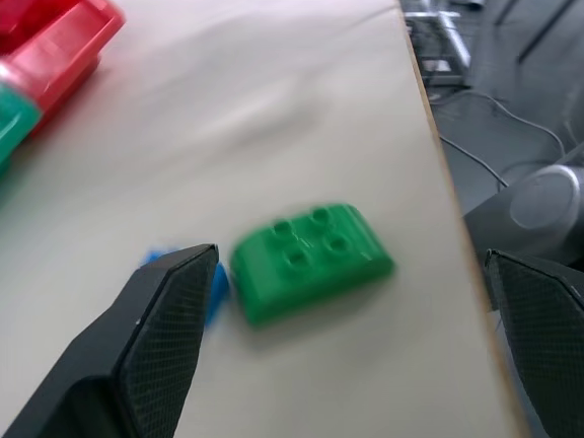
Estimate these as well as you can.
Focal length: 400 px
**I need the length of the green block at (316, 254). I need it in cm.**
5.7 cm

